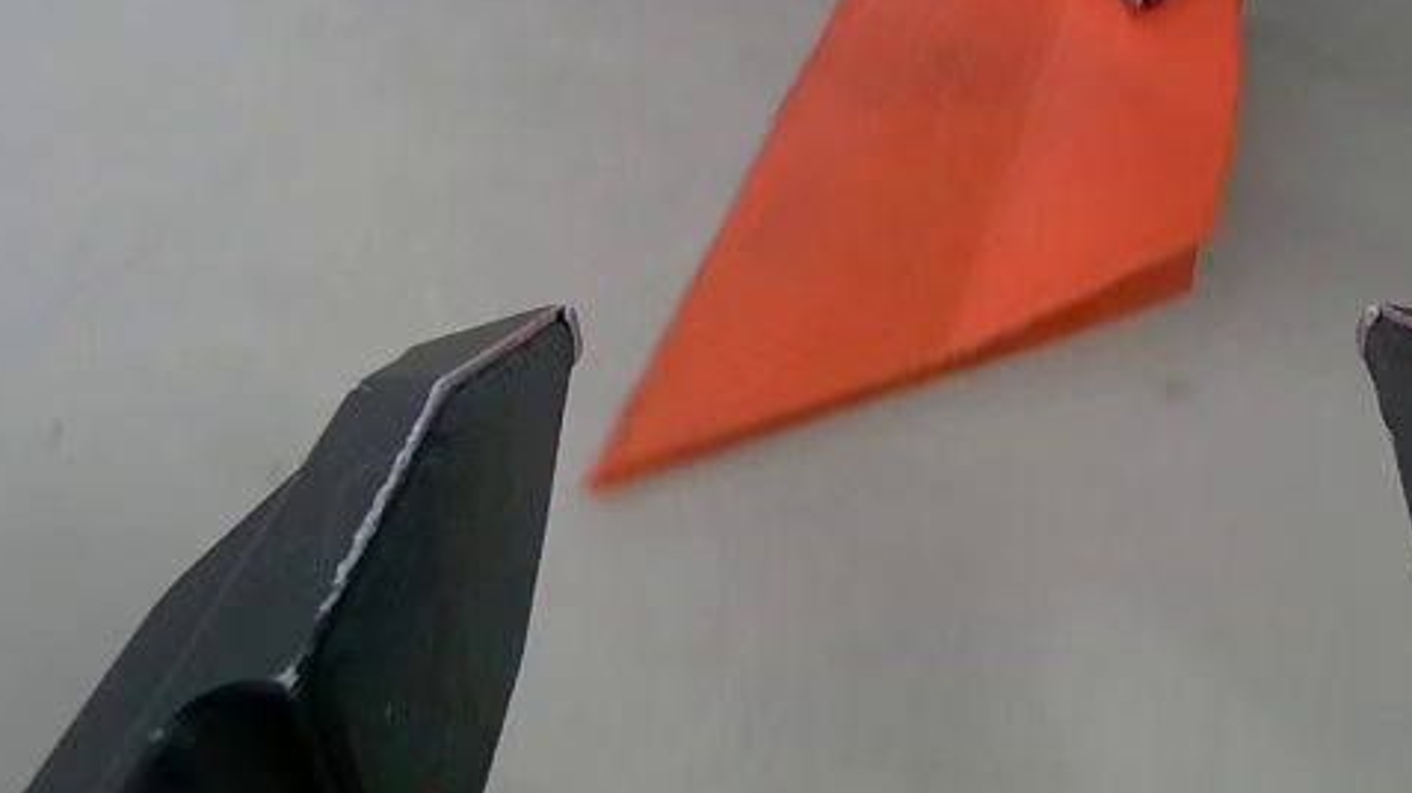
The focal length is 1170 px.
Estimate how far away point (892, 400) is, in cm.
18.0
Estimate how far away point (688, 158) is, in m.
0.203
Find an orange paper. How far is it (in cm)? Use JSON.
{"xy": [984, 179], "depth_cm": 20.1}
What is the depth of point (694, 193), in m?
0.198
